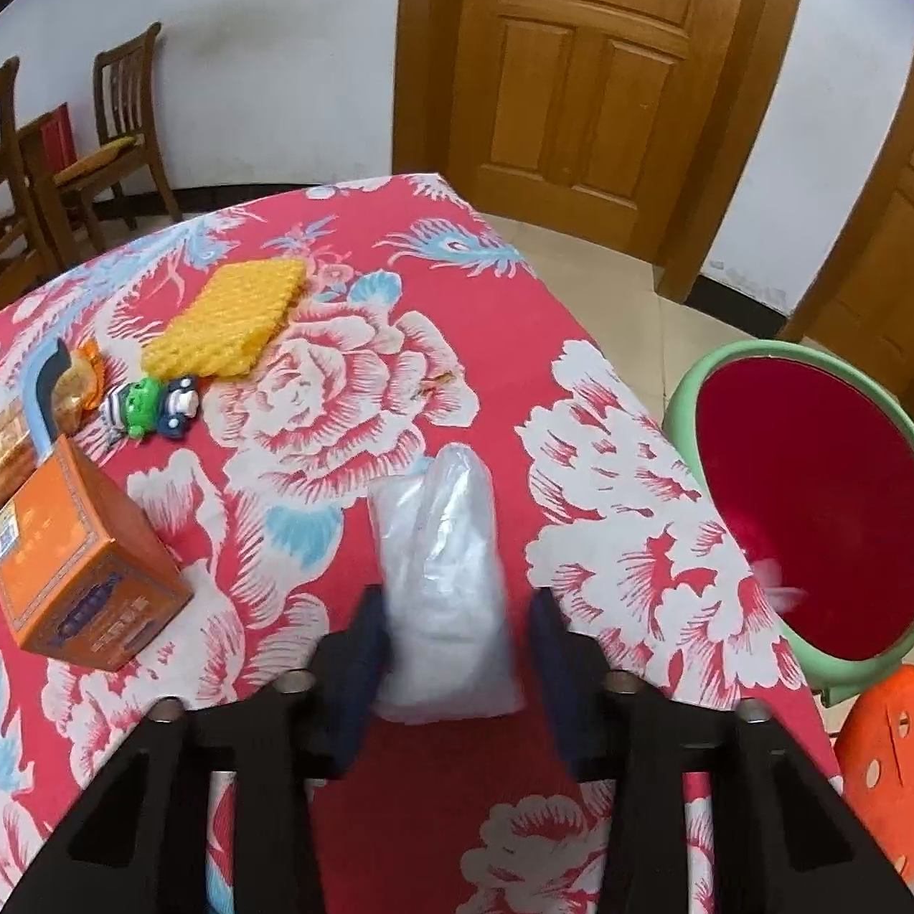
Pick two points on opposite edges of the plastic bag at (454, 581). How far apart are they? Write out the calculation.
Actual size: about 3.1 cm
Edges: (385, 592), (502, 575)
Apparent size = sqrt((502 - 385)^2 + (592 - 575)^2) = 118 px
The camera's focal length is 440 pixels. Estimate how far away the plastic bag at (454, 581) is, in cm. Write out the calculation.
Depth = focal length * actual size / apparent size = 440 * 3.1 / 118 = 11.6 cm
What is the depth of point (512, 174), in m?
1.198
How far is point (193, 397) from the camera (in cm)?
15.3
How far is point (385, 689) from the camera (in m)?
0.104
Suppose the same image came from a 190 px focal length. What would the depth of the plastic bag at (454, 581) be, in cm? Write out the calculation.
Depth = focal length * actual size / apparent size = 190 * 3.1 / 118 = 5.0 cm
